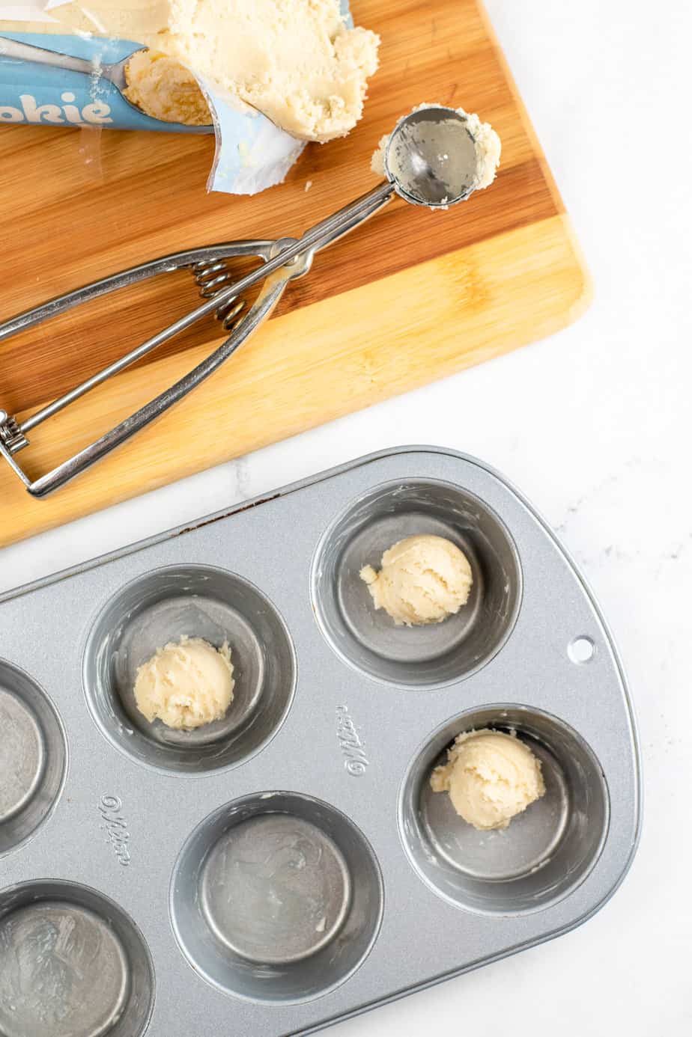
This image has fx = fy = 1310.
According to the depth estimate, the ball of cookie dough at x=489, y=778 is 0.44 m from the camera.
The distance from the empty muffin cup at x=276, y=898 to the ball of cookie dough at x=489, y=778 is 0.09 m.
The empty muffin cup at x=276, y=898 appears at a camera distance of 0.46 m.
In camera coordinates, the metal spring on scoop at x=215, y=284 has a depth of 0.44 m.
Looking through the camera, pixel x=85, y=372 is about 0.45 m away.
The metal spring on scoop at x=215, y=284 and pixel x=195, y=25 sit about 0.08 m from each other.
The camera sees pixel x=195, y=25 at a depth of 0.41 m.
